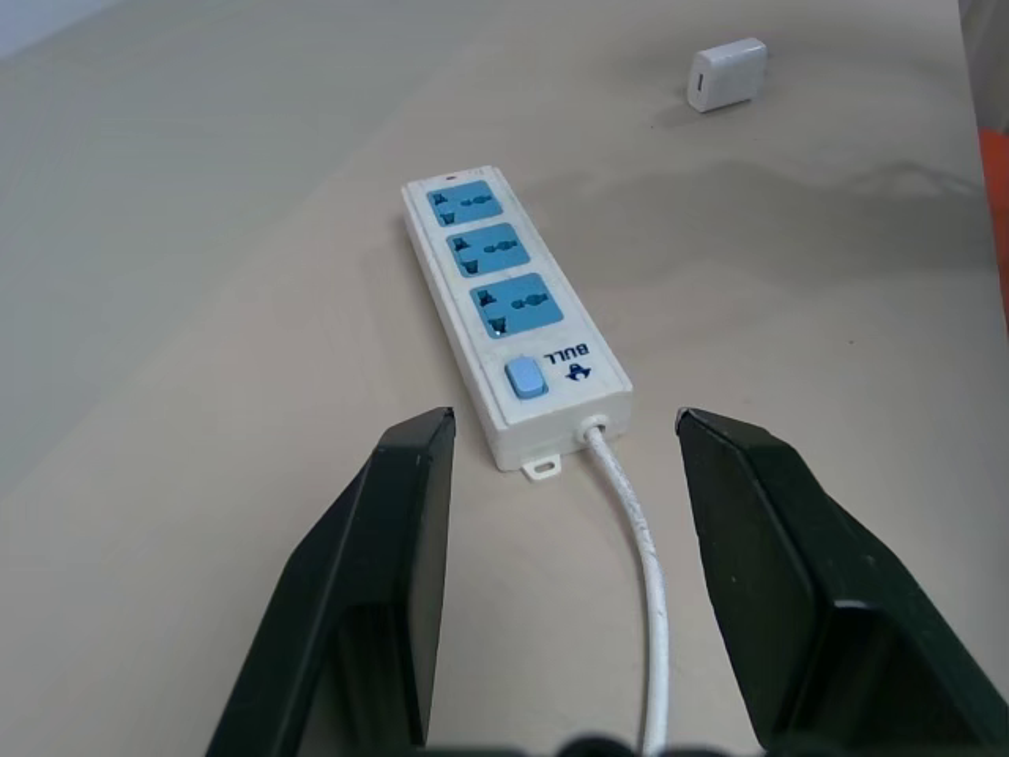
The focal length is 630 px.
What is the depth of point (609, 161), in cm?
37.1
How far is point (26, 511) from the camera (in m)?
0.228
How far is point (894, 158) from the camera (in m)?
0.369
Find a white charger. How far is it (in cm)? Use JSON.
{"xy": [726, 74], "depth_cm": 39.1}
